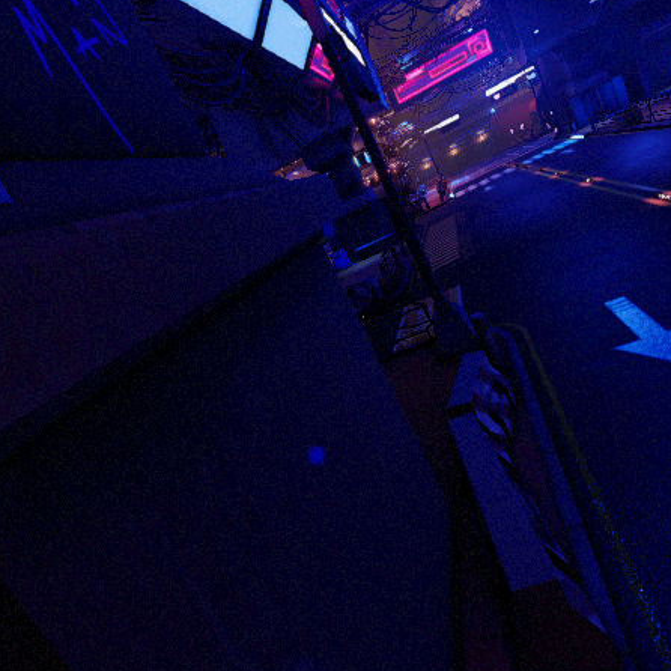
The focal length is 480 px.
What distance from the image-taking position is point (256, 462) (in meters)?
2.40

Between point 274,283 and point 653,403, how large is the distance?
5.16 meters

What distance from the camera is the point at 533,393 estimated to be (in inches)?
277

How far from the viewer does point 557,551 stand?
13.2 ft

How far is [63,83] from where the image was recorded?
2.76 m

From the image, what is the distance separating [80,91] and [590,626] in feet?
15.5

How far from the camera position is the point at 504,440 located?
5.94 m

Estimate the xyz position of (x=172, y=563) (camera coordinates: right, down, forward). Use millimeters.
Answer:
(-585, 812, 1719)

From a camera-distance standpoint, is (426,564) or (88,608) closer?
(88,608)

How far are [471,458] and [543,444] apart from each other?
164cm

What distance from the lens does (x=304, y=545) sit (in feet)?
8.30

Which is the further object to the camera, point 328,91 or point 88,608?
point 328,91

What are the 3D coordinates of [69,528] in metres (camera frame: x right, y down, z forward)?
(-0.79, 0.57, 1.42)

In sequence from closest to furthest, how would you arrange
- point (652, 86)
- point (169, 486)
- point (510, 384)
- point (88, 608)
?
point (88, 608), point (169, 486), point (510, 384), point (652, 86)

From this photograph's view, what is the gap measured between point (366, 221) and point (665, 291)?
72.5ft

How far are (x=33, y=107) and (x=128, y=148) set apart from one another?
677 millimetres

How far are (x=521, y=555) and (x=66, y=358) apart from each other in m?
3.32

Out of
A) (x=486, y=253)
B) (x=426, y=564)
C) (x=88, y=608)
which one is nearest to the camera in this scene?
(x=88, y=608)

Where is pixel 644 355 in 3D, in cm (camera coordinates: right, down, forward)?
(439, 28, 698)

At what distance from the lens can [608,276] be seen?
10.2m

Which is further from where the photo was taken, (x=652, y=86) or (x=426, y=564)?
(x=652, y=86)

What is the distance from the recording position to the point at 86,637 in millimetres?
1360

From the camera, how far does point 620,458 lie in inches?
213
